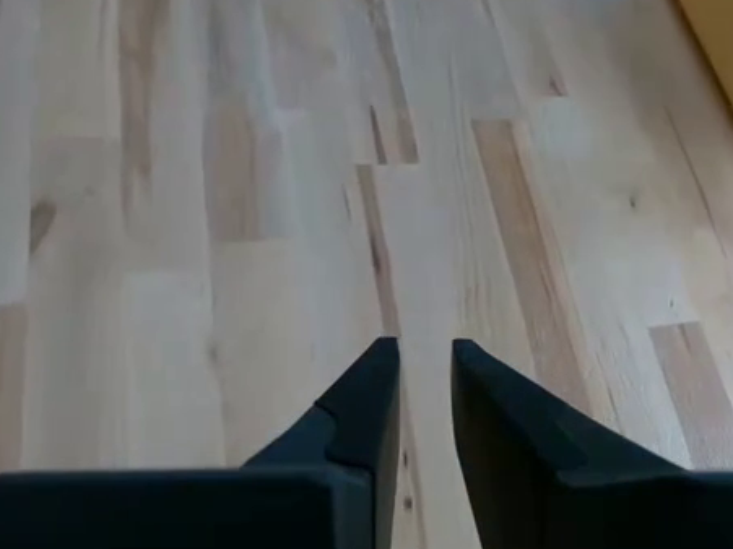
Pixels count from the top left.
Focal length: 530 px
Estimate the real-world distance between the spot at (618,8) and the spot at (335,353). ~38.5 cm
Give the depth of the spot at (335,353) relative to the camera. ~28.3 cm
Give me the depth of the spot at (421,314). ~30.2 cm
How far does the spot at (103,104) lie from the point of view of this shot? ~30.3 cm
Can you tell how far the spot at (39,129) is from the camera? ~29.0 cm
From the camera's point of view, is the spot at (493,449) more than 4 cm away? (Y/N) Y
